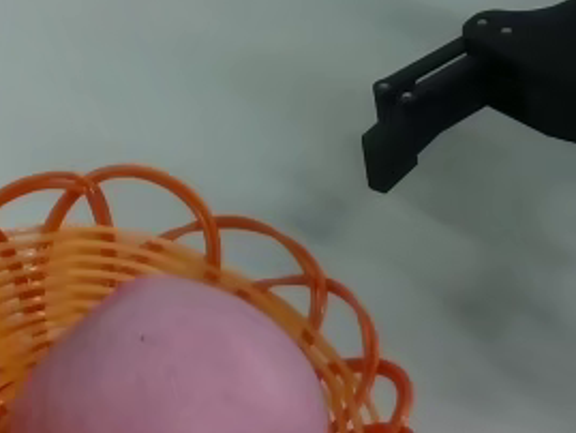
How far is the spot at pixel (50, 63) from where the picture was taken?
Approximately 46.3 centimetres.
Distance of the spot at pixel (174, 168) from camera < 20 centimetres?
No.
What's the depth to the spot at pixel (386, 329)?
Approximately 37.3 centimetres.
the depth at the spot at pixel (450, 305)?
Approximately 39.4 centimetres.
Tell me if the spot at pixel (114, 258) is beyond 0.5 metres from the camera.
No.
